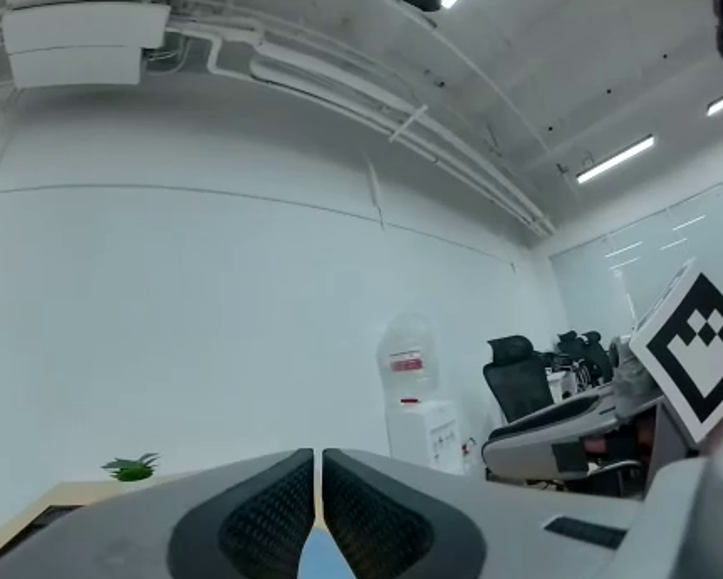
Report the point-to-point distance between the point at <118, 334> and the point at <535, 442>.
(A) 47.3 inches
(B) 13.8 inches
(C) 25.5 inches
A
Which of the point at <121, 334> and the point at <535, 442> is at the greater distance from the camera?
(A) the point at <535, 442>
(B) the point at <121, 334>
B
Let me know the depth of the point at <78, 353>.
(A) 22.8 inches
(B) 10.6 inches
A
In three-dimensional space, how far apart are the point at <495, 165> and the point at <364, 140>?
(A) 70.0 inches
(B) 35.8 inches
A
